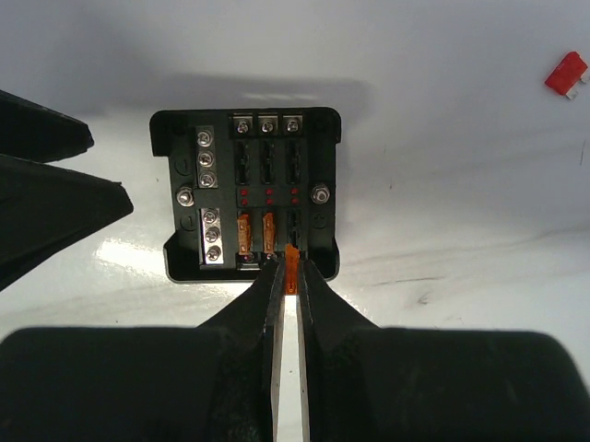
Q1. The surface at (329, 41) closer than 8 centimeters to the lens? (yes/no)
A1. no

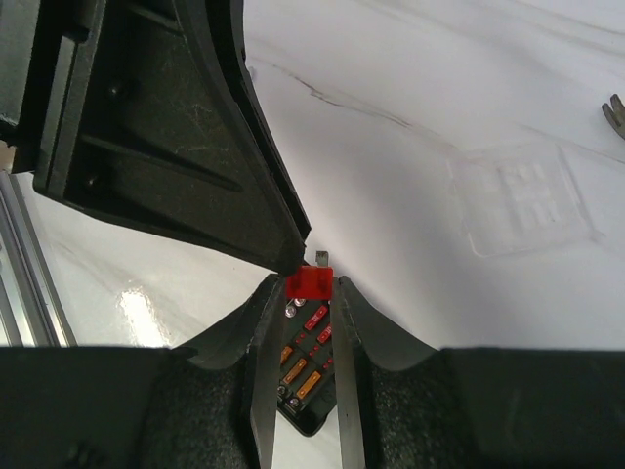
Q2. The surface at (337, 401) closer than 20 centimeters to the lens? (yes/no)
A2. yes

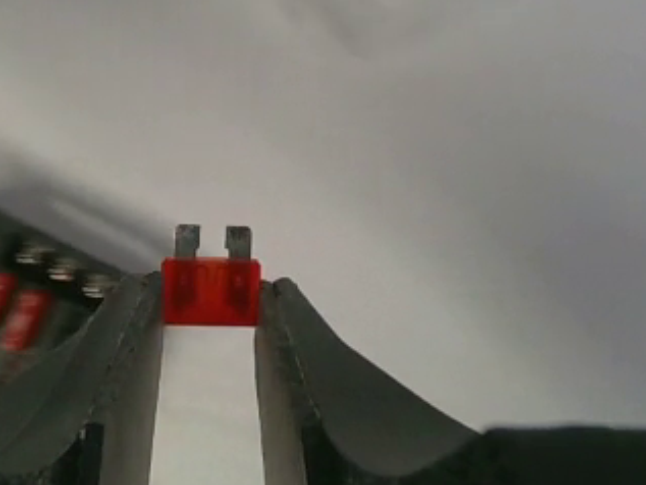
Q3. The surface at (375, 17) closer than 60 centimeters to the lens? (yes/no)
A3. yes

